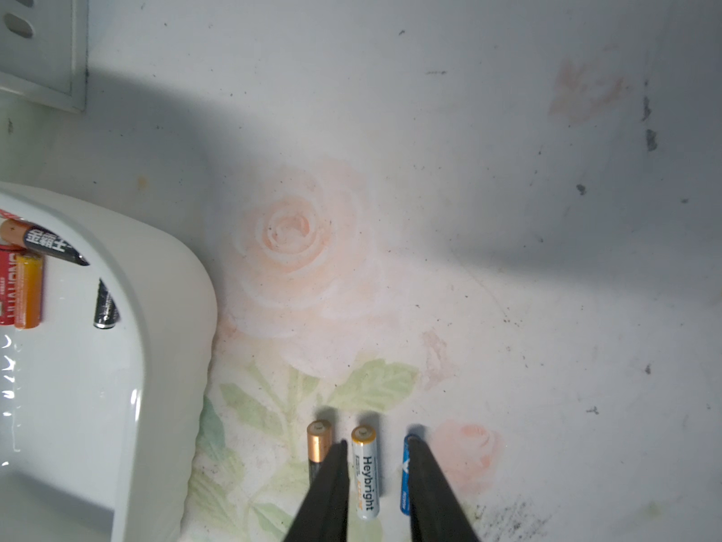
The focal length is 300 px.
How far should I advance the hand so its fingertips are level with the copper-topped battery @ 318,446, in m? Estimated 0.051 m.
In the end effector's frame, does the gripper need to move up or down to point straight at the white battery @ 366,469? In the end effector's frame, pointing straight at the white battery @ 366,469 requires the gripper to move down.
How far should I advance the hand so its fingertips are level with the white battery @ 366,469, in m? Estimated 0.045 m.
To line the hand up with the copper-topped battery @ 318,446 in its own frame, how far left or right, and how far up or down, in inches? Go 1.1 in to the left and 2.7 in down.
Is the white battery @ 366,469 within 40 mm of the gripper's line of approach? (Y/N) N.
